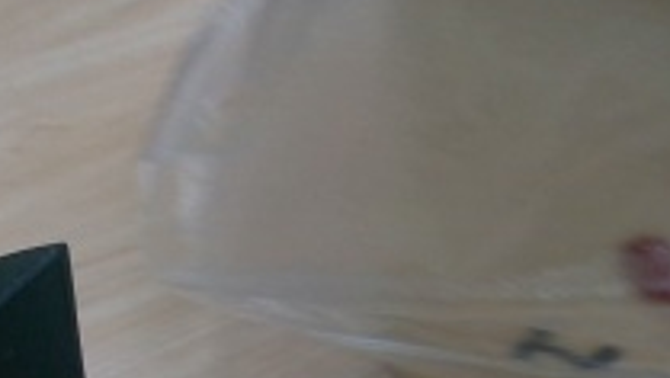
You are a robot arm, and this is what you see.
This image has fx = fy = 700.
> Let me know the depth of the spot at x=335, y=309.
20.2 cm
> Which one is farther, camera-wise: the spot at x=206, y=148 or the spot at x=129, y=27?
the spot at x=129, y=27
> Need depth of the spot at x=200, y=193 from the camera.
23.3 cm
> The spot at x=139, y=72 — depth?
27.6 cm
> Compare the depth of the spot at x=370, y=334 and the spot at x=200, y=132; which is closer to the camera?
the spot at x=370, y=334
